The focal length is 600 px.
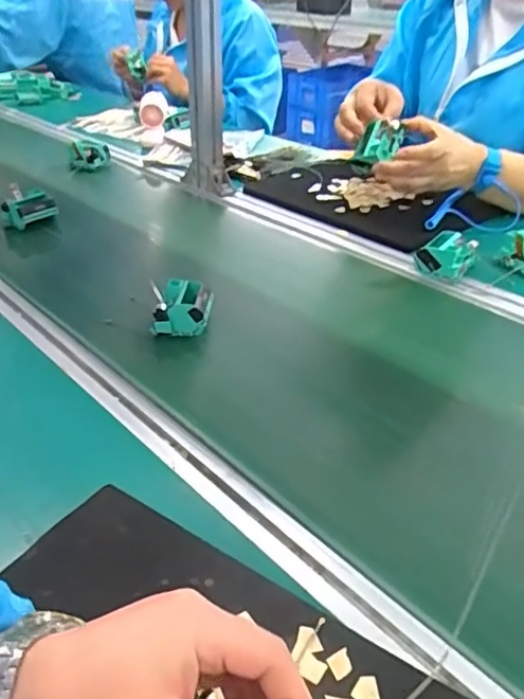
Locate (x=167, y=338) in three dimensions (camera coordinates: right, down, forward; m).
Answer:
(-0.106, -0.011, 0.665)

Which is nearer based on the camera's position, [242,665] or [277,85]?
[242,665]

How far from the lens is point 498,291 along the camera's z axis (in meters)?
0.756

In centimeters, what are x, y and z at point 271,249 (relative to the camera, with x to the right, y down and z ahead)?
(1.1, -14.3, 90.2)

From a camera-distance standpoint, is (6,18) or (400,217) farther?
(6,18)

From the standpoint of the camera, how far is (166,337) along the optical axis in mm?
664

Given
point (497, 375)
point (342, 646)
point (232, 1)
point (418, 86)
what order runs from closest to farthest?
point (342, 646) < point (497, 375) < point (418, 86) < point (232, 1)

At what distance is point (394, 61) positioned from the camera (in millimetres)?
1119

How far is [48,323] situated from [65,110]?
128.1 cm

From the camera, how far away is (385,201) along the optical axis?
978mm

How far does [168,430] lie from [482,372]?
0.416m

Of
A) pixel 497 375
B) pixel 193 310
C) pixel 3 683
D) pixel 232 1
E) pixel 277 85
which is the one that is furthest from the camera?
pixel 277 85

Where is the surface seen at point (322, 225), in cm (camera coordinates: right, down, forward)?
(8.7, -18.3, 94.2)

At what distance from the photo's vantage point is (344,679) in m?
0.330

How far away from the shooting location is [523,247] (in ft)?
2.574

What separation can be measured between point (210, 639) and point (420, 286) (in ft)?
1.921

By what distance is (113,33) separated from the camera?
1.917 metres

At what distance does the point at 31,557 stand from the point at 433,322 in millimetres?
529

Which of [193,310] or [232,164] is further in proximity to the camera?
[232,164]

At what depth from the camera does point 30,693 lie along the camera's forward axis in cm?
21.8

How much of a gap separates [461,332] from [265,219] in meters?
0.366

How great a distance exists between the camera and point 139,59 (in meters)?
1.602

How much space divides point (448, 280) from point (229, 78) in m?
1.055
